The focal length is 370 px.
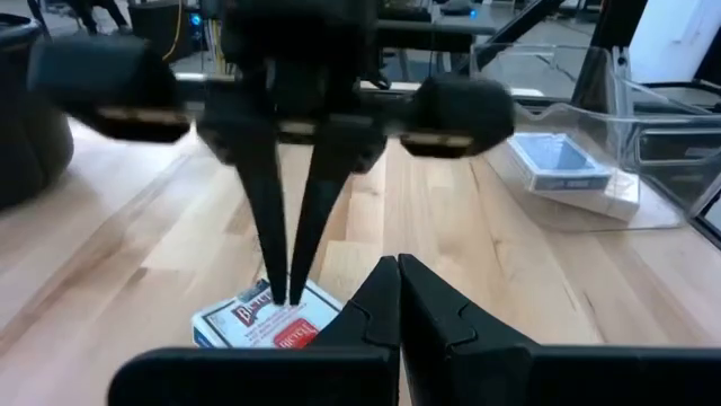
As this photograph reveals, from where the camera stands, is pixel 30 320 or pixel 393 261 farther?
pixel 30 320

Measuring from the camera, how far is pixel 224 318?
202mm

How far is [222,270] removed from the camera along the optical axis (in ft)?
0.85

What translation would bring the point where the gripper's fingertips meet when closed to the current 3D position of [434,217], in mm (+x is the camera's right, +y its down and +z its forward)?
(52, -10, 213)

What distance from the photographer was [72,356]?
0.657 feet

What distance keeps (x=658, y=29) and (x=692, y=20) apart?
21.0cm

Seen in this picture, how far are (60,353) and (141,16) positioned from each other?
4.39 m

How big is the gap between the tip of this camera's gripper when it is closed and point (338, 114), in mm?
69

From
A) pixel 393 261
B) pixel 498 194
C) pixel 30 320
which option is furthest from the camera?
pixel 498 194

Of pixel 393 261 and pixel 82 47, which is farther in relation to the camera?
pixel 82 47

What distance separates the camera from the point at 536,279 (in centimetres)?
26.2

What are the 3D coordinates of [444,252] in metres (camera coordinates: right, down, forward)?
(0.063, 0.036, 0.285)

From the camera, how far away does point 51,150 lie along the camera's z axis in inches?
12.77

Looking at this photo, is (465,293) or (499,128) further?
(465,293)

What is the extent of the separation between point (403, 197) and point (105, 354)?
0.25 metres

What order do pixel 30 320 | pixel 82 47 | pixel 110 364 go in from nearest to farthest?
pixel 82 47
pixel 110 364
pixel 30 320

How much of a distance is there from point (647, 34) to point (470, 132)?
3.99 m

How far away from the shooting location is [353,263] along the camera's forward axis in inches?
10.65

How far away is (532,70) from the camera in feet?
1.57

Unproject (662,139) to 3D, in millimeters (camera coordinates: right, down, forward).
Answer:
(219, -49, 264)

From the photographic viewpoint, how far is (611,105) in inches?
17.99

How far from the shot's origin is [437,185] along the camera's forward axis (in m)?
0.37

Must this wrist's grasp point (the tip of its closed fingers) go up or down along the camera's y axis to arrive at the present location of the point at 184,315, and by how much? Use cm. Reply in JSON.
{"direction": "down", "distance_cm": 4.9}

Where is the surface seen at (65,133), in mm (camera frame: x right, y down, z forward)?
(-283, -69, 343)

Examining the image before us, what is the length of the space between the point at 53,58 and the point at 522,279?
0.916ft

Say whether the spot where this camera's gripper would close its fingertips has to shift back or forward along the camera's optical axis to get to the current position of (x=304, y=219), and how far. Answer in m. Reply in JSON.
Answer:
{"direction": "forward", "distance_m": 0.039}

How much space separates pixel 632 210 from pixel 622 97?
209 mm
